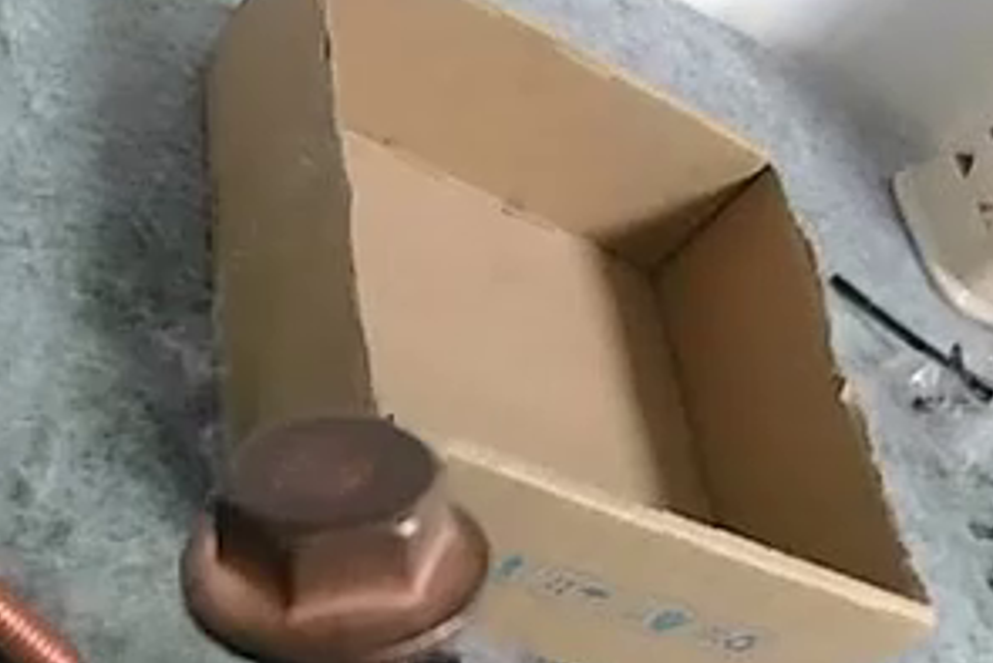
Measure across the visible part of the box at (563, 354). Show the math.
Physical size: about 17.9 cm
Edge pixels: (210, 158), (901, 542)
Size in the image = sqrt((901 - 210)^2 + (542 - 158)^2) = 791 px
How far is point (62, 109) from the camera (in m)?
0.326
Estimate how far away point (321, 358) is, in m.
0.276
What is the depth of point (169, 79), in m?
0.356
